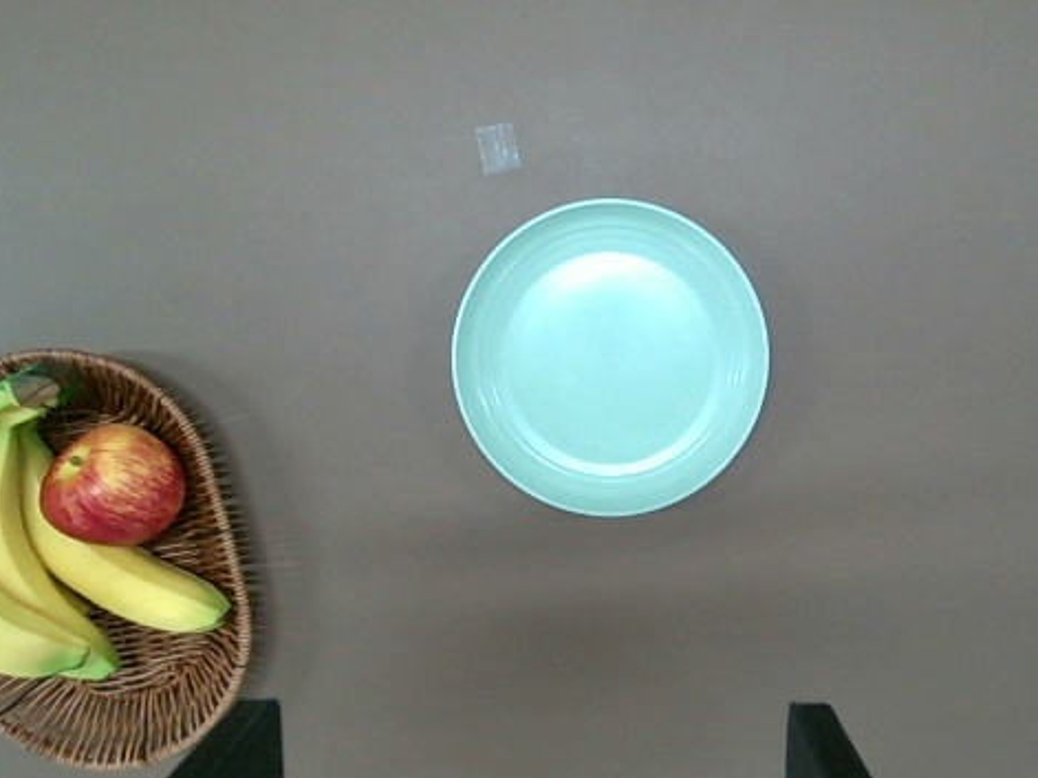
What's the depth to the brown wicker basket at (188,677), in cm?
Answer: 57cm
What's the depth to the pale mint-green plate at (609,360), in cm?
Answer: 55cm
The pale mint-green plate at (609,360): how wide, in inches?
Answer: 8in
